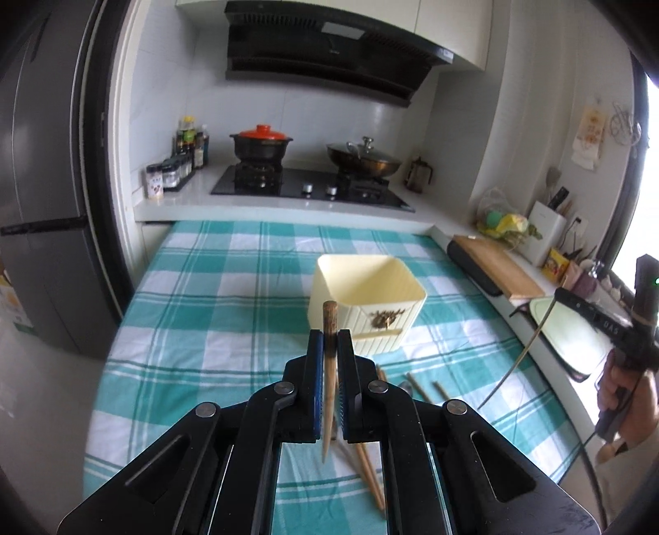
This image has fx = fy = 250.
**Question:** What's the camera depth reading for point (132,244)?
**Answer:** Around 62.9 cm.

**Question:** Relative to the camera, is point (156,128) farther off than point (327,183)?
**Answer:** No.

**Question:** Q: distance between point (353,221) and point (132,244)?
**Answer:** Around 72.4 cm.

**Question:** What is the distance between the camera and point (353,221)?
**Answer:** Around 80.4 cm.

**Question:** Can you tell if point (239,161) is more than 51 cm away from the camera?
**Answer:** Yes.

**Question:** Depth estimate for point (439,317), please.
**Answer:** Around 53.4 cm.

**Question:** what is distance of point (293,489) to the camera
**Answer:** Around 22.2 cm.

